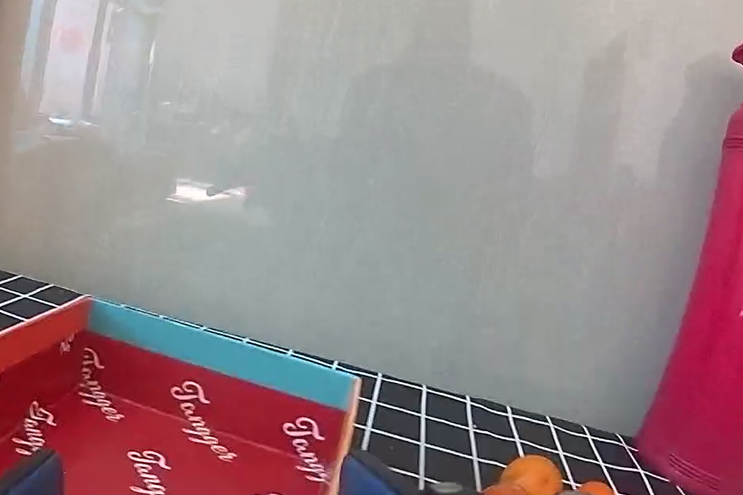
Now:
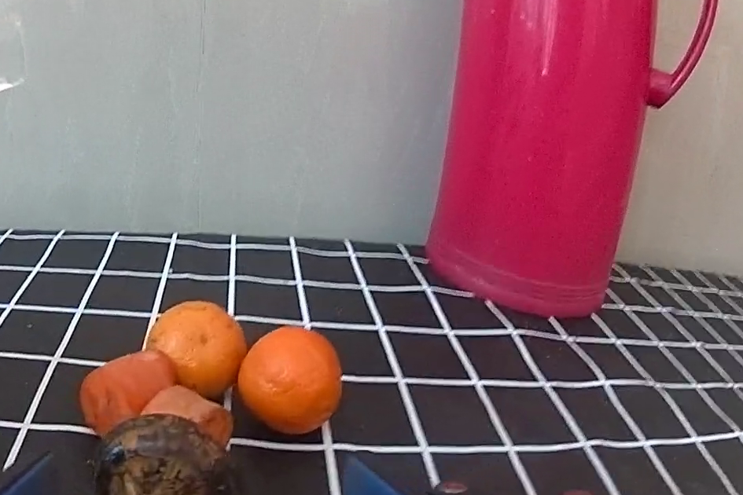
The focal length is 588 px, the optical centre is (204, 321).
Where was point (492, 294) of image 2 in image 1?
[681, 480]
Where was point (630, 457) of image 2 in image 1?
out of view
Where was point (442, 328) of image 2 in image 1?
out of view
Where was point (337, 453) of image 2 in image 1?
out of view
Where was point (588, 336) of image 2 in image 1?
out of view
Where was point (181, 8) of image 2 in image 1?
[501, 212]
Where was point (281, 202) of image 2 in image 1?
[537, 383]
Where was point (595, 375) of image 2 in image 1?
out of view
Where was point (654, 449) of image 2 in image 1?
out of view
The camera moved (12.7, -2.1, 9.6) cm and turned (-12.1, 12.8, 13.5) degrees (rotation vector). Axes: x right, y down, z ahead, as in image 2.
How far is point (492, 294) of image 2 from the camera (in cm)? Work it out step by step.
Same point in image 1: (681, 480)
Lens distortion: too large to triangulate
Estimated depth ≈ 31.9 cm
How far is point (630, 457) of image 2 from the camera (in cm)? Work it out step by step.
Same point in image 1: out of view, so can't triangulate
Estimated depth ≈ 19.9 cm
